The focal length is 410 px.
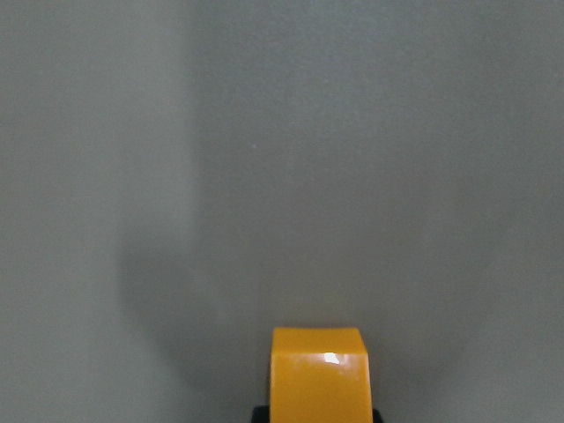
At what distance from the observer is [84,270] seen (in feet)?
0.498

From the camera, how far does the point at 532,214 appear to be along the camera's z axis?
0.467 ft

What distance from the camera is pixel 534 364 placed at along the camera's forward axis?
15.0 cm

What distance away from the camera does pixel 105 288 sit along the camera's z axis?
0.501ft

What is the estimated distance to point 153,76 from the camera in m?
0.141

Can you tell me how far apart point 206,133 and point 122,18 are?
4.8cm

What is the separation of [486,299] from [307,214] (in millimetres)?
72

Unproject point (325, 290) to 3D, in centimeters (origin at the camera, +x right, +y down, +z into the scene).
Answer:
(1.6, 2.9, 14.9)

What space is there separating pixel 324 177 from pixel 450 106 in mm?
49

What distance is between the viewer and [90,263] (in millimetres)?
151

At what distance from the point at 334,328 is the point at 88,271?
0.094 metres

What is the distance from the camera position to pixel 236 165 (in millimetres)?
144

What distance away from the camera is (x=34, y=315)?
0.155m

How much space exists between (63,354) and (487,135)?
0.176 m

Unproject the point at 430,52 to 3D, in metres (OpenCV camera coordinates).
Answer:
(0.049, -0.053, 0.136)

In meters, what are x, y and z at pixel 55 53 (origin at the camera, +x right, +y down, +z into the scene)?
(-0.079, -0.055, 0.141)

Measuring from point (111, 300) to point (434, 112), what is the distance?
0.135m

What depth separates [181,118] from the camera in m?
0.143
